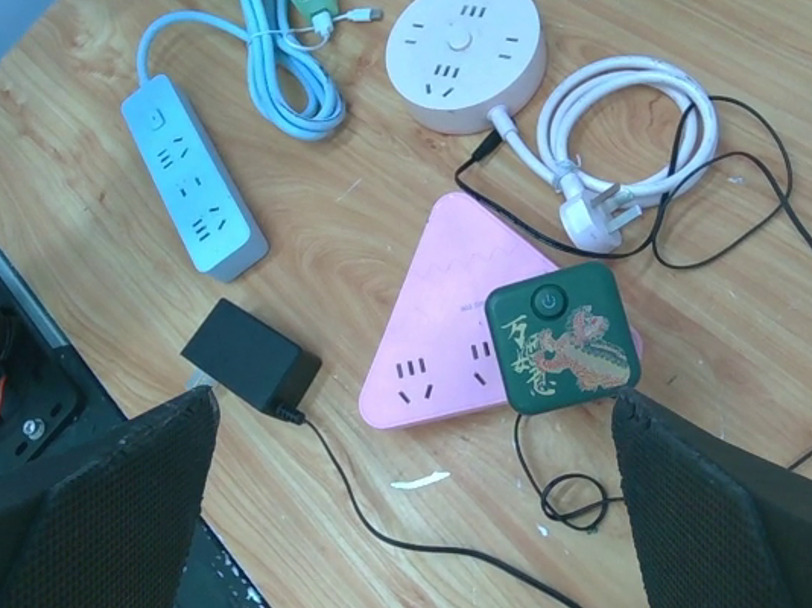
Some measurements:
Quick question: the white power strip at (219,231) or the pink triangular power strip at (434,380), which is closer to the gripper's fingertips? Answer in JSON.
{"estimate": "pink triangular power strip"}

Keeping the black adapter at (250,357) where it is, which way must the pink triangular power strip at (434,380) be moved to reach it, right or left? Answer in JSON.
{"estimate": "left"}

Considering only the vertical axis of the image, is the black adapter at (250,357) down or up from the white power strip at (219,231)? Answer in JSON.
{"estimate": "down"}

